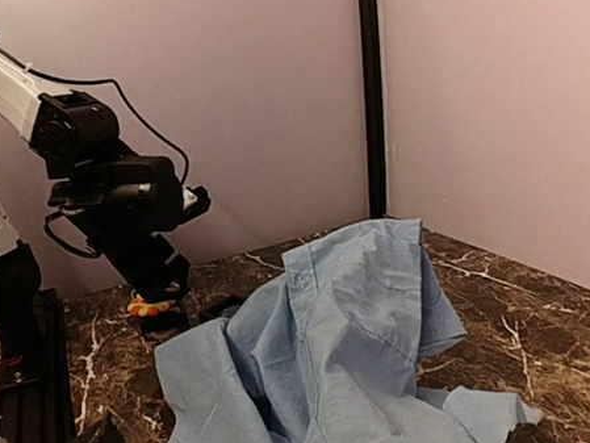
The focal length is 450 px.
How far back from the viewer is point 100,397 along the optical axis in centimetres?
45.8

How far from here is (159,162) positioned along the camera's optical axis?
0.401 m

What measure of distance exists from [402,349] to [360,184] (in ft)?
2.274

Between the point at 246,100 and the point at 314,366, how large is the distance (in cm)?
64.2

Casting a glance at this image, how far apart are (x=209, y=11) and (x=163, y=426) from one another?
0.698 m

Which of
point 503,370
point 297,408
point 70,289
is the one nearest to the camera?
point 297,408

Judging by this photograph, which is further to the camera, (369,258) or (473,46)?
(473,46)

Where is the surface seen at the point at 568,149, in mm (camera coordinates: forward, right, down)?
(594, 416, -112)

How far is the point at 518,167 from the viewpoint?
0.688 meters

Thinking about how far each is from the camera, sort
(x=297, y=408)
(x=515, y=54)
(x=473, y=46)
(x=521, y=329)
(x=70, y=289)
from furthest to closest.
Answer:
(x=70, y=289) → (x=473, y=46) → (x=515, y=54) → (x=521, y=329) → (x=297, y=408)

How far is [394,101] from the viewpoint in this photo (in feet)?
3.097

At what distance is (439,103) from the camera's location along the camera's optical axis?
2.695ft

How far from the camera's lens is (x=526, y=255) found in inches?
27.74

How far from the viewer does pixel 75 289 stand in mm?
776

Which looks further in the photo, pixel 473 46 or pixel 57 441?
pixel 473 46

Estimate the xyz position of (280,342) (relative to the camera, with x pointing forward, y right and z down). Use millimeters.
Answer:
(393, -13, 108)

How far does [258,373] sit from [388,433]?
0.550ft

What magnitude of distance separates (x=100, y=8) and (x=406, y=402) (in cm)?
75.0

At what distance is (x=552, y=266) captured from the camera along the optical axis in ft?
2.156

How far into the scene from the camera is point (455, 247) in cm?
80.2

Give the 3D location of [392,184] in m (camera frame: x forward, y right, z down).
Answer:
(1.008, 0.221, -0.084)

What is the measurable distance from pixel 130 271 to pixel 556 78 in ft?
2.136
